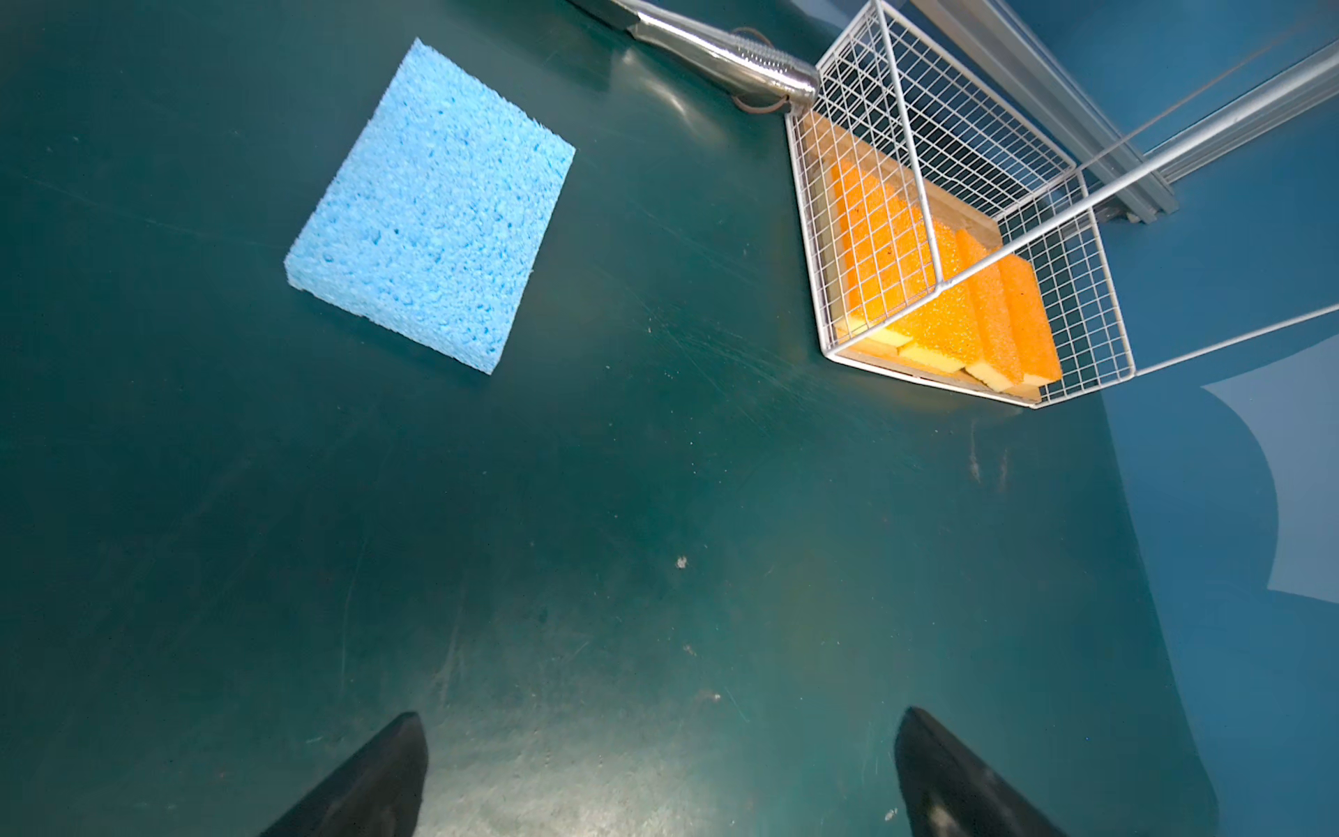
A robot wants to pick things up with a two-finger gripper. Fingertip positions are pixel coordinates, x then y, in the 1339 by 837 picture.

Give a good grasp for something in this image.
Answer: [[337, 148], [550, 267]]

